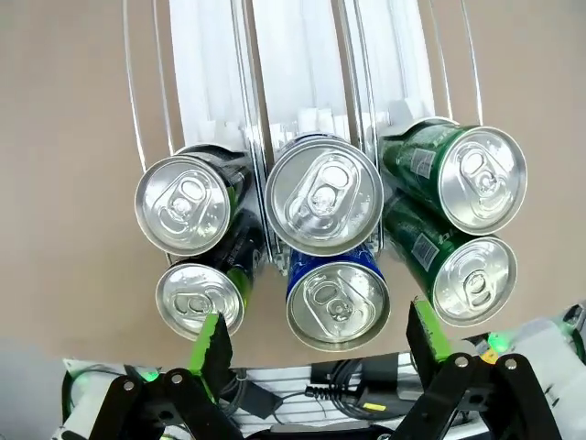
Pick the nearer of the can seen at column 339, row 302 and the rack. The can, I think.
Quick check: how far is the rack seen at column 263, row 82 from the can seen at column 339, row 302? roughly 7.4 in
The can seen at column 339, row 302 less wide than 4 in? yes
